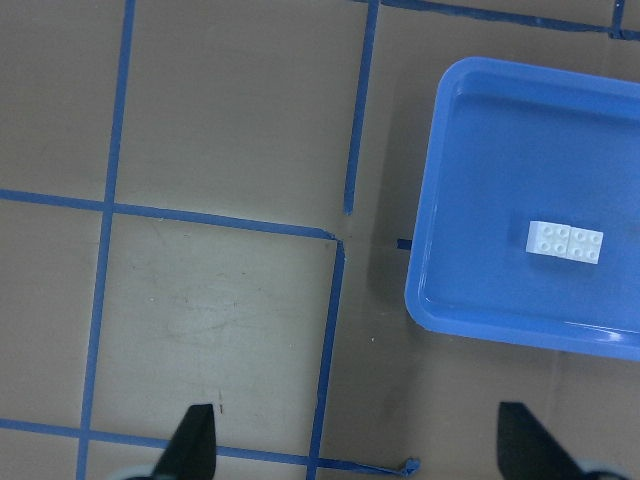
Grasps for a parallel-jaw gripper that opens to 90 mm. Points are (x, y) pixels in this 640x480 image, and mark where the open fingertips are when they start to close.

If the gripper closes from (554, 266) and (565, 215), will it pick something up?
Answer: Yes

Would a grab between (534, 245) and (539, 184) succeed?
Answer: No

